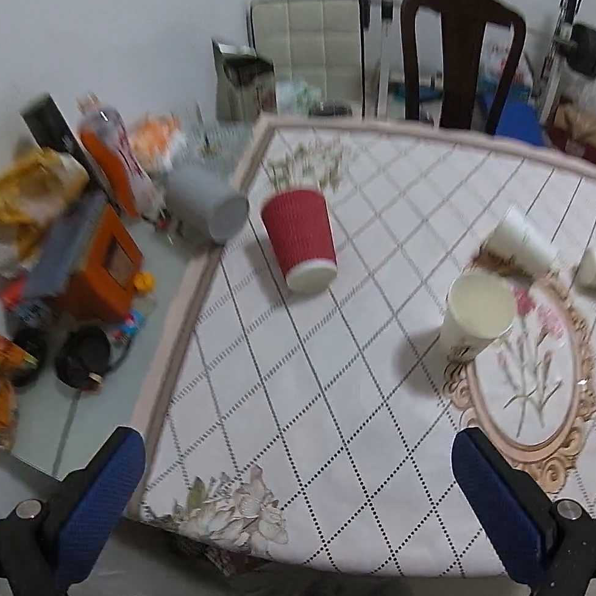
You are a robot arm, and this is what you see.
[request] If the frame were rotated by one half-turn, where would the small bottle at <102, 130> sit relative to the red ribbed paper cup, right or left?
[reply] right
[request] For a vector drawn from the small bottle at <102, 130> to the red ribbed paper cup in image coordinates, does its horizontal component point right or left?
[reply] right
